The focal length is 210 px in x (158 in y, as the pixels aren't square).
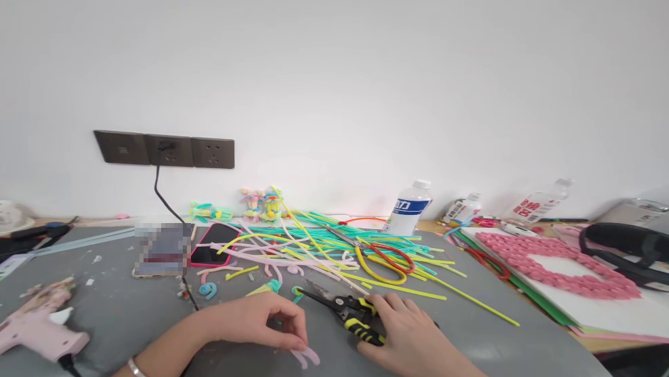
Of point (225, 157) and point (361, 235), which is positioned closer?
point (225, 157)

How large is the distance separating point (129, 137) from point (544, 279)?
889 millimetres

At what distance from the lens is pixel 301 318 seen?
0.251 meters

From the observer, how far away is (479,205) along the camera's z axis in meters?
0.681

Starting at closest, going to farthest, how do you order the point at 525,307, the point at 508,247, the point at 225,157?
1. the point at 225,157
2. the point at 525,307
3. the point at 508,247

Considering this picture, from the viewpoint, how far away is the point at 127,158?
0.346m

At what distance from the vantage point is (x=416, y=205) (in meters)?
0.492

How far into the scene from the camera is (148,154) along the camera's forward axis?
0.354m

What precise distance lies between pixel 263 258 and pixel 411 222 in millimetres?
333

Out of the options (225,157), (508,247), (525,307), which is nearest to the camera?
(225,157)

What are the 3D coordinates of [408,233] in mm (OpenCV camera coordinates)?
(158, 134, 525)

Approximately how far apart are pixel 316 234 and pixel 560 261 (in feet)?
1.833

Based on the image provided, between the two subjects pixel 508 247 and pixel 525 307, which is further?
pixel 508 247

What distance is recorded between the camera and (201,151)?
388mm

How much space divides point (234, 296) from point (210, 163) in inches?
13.15

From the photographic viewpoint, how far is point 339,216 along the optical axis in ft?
2.059

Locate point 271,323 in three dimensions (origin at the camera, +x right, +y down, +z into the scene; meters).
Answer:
(-0.088, 0.252, 0.279)

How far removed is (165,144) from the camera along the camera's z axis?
0.344 metres

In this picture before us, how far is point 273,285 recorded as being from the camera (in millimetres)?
318

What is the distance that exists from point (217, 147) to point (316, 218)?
1.063 ft

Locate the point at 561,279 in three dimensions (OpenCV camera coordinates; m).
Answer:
(0.434, 0.241, 0.530)

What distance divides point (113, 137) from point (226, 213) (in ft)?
1.017
